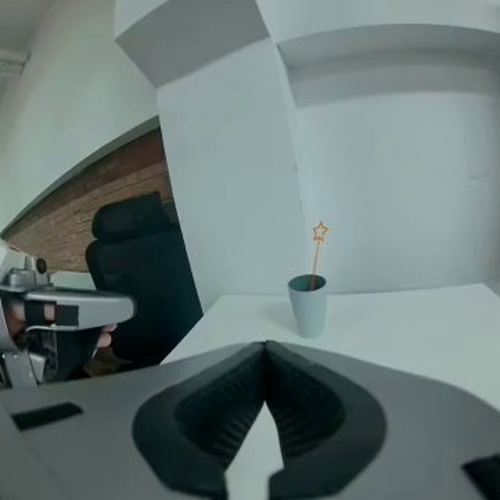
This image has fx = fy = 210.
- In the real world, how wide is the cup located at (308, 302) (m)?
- Side to side, the width of the cup located at (308, 302) is about 0.062 metres.
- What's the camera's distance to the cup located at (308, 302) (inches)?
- The distance between the lens and the cup located at (308, 302) is 14.4 inches.
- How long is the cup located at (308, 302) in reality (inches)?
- The overall length of the cup located at (308, 302) works out to 4.9 inches.
